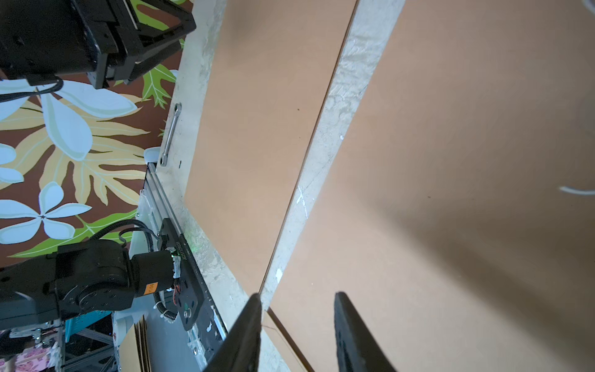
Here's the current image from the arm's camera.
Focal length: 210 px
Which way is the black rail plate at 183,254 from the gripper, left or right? Left
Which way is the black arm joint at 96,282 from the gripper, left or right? Left
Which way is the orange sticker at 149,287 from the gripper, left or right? Left
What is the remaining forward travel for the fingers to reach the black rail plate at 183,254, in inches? About 8.5 inches
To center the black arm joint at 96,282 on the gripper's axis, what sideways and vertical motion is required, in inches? 10.6 inches left, 5.7 inches down
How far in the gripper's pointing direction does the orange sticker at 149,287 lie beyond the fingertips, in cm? About 16.4 centimetres
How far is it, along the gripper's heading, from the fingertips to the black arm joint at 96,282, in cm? About 13.0 centimetres
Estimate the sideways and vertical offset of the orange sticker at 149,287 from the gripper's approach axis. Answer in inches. 9.3 inches left, 7.7 inches down
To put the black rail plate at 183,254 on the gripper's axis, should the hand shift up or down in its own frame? Down
